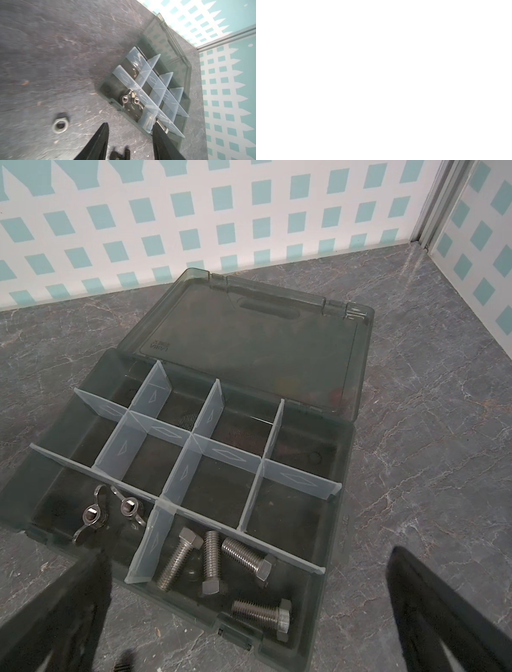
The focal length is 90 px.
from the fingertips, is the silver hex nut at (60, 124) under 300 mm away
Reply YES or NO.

YES

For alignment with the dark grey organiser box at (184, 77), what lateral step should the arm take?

268 mm right

